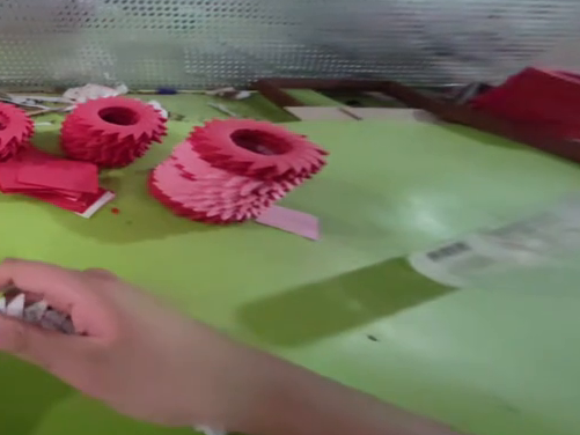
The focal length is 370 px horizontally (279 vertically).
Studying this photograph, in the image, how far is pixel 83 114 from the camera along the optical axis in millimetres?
362

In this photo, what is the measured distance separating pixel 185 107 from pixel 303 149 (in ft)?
0.902

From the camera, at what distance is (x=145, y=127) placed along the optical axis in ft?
1.252

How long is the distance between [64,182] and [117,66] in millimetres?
602

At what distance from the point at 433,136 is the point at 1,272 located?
2.037 feet

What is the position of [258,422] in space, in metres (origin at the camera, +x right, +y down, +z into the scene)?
(-0.007, 0.105, 0.195)

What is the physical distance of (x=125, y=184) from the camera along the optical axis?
1.314ft

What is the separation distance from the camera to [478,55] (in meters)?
1.223

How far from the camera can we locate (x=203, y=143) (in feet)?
1.165

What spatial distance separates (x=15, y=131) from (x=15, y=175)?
5.8 cm

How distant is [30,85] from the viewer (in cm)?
49.3

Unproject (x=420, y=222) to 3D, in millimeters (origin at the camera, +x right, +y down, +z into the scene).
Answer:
(107, 4, 535)

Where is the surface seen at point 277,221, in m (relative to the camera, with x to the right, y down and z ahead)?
(0.006, 0.008, 0.448)

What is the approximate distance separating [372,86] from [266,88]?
202mm

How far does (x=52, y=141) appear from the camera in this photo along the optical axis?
0.394 m

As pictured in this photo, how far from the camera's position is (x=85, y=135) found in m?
0.360

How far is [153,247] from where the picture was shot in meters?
0.349
